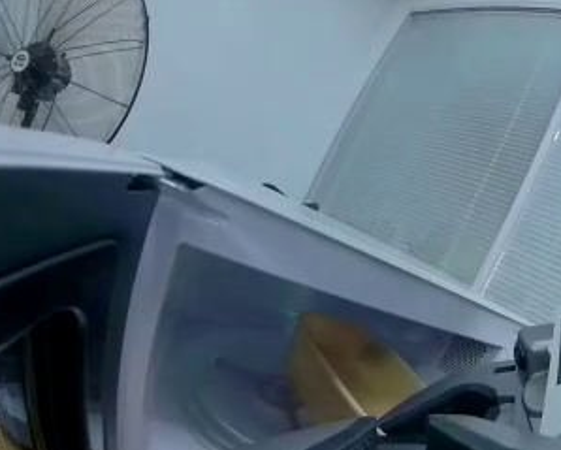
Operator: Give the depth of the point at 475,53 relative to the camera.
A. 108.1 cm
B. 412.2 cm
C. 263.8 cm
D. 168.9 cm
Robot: A. 108.1 cm
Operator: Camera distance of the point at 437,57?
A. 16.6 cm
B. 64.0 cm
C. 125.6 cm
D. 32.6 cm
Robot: C. 125.6 cm
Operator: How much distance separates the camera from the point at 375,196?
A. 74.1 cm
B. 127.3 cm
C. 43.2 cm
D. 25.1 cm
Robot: B. 127.3 cm
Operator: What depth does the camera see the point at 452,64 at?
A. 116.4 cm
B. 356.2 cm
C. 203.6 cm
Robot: A. 116.4 cm
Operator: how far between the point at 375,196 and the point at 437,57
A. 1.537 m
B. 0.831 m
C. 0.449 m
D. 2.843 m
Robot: B. 0.831 m
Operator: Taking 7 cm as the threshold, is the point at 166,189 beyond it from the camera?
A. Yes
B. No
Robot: A. Yes
